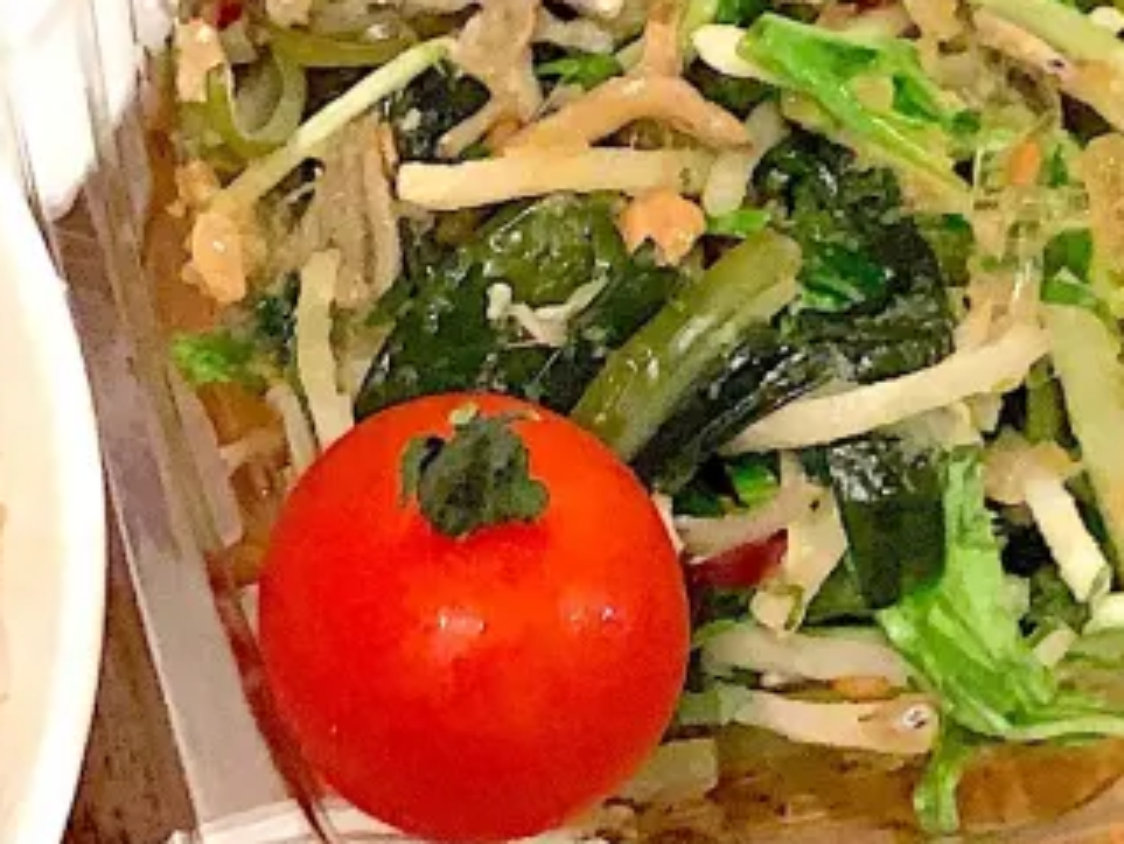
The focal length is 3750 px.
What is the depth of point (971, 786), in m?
0.254
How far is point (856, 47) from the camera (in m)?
0.255
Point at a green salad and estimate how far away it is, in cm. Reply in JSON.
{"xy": [873, 232], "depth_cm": 25.3}
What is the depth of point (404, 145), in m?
0.261
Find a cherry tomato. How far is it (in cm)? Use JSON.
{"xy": [474, 618], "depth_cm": 22.5}
